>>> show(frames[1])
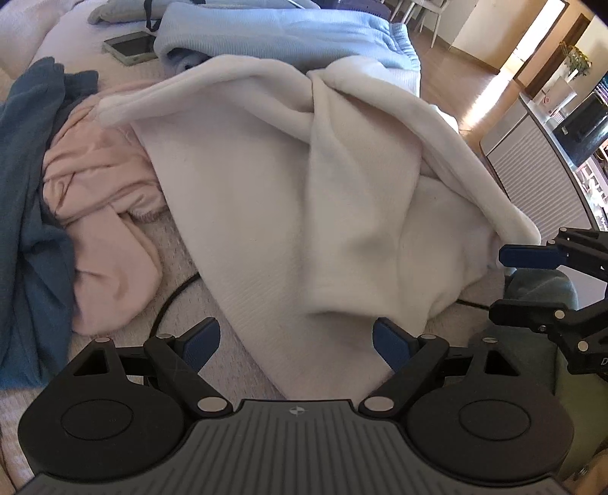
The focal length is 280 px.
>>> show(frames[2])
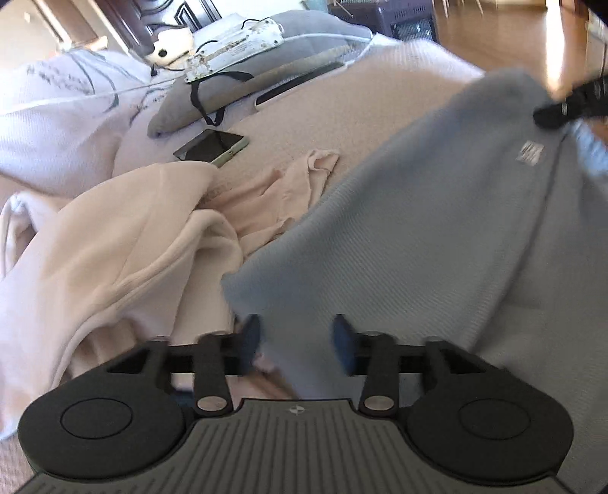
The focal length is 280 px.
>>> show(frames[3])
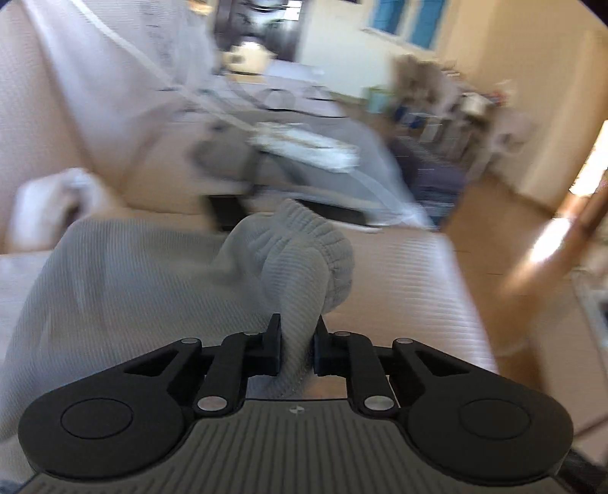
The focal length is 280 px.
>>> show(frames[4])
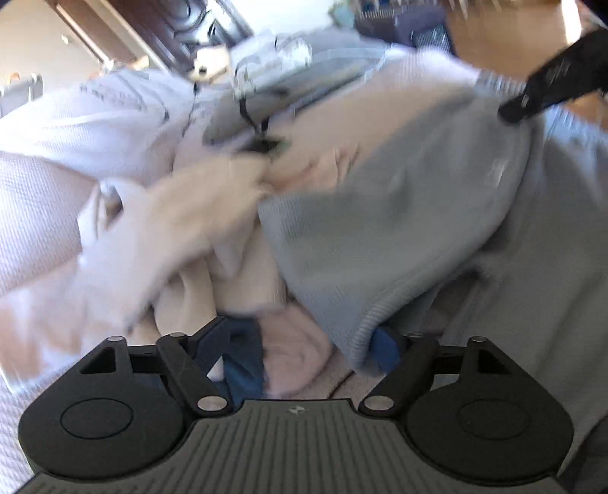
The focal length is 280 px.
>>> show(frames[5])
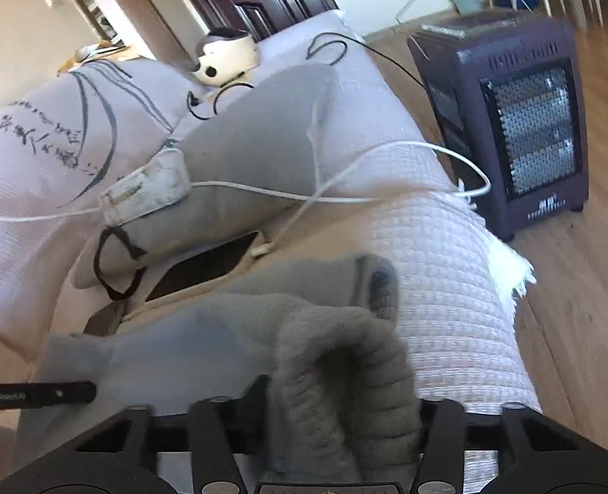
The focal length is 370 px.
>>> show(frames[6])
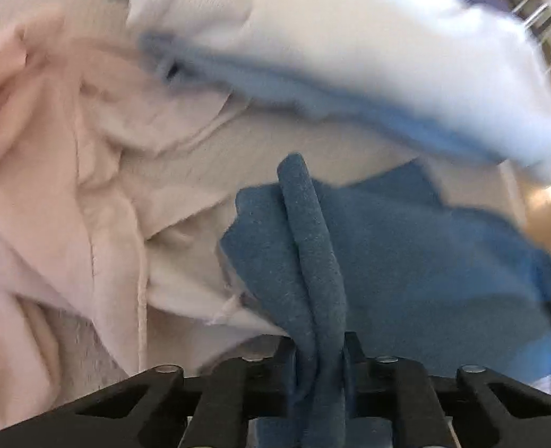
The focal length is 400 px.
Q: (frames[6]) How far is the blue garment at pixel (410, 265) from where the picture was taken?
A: 7.0 in
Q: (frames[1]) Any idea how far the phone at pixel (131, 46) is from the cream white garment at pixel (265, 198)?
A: 12.6 in
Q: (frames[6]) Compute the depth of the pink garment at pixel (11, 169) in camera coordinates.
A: 5.6 in
